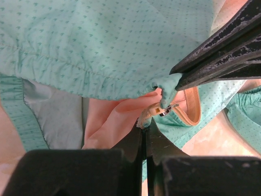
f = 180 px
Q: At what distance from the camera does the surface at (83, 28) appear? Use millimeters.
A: Looks like 143 millimeters.
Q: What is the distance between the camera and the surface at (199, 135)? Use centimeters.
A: It's about 24.6 centimeters away.
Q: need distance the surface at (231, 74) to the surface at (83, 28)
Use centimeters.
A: About 11.5 centimeters apart.
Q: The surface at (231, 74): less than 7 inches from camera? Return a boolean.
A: true
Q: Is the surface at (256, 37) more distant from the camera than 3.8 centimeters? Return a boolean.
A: true
